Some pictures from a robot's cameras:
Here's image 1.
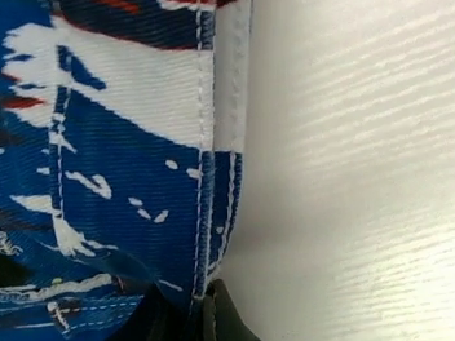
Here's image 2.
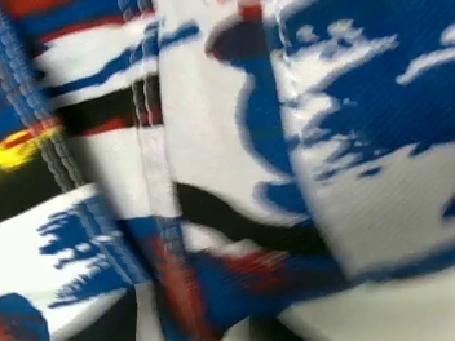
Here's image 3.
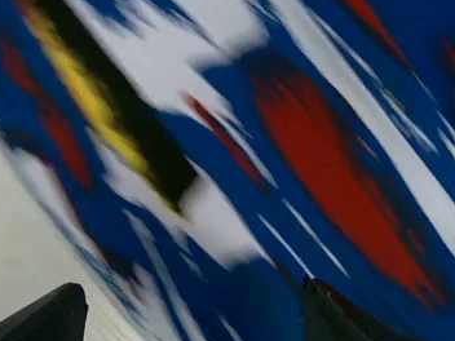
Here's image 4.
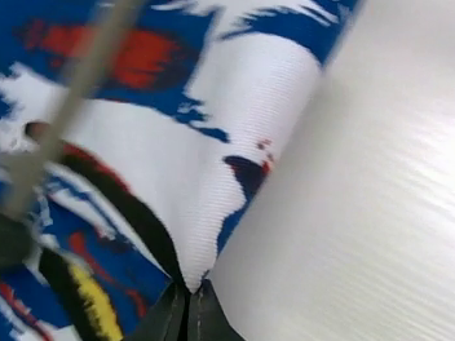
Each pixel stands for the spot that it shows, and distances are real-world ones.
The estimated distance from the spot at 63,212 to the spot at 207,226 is 0.089 metres.
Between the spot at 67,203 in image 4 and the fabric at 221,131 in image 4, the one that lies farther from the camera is the spot at 67,203 in image 4.
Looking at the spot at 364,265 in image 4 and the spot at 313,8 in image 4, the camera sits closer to the spot at 313,8 in image 4.
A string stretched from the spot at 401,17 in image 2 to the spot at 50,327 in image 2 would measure 0.138 metres.
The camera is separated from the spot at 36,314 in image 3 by 0.109 metres.
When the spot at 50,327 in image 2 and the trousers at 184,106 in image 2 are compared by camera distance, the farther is the spot at 50,327 in image 2.
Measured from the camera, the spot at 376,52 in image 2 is 0.115 metres away.
